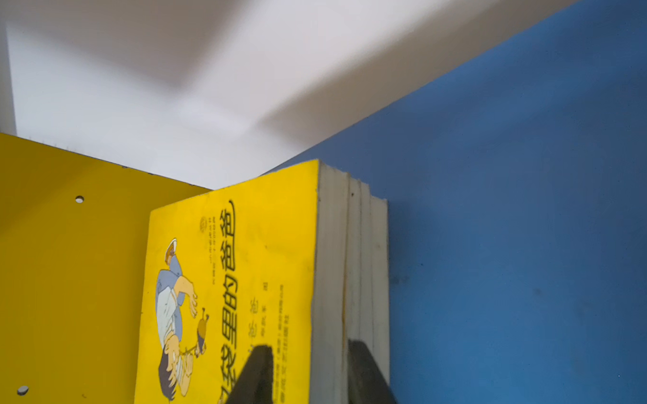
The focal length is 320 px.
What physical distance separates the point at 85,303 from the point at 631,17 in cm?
34.8

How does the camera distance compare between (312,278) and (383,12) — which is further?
(383,12)

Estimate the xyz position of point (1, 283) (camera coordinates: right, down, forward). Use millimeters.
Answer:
(-226, 53, 217)

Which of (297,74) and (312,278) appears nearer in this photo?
(312,278)

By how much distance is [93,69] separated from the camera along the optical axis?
27.5cm

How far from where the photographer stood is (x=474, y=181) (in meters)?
0.14

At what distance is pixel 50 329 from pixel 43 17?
8.63 inches

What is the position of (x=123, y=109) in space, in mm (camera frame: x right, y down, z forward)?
(-218, -95, 331)

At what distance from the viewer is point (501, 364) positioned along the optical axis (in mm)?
123

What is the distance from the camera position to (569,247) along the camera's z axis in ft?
0.37

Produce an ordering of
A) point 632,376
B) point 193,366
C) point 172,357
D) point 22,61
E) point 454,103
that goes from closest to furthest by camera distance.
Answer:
point 632,376, point 454,103, point 193,366, point 172,357, point 22,61

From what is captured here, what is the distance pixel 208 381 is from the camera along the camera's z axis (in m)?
0.17

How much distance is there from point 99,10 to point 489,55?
26.2cm

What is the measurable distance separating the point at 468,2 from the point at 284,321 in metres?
0.23

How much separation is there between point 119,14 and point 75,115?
0.18 meters

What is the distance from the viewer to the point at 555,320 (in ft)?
0.37

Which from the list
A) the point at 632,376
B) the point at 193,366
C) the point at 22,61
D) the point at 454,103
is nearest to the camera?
the point at 632,376

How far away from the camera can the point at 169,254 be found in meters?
0.23

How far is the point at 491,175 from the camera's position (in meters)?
0.14

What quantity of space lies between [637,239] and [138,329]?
314 millimetres

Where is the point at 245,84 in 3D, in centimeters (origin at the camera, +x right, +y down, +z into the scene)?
(-7.5, -10.6, 29.8)

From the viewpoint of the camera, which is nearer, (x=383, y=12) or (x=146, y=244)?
(x=383, y=12)

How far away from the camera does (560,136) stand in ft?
0.40
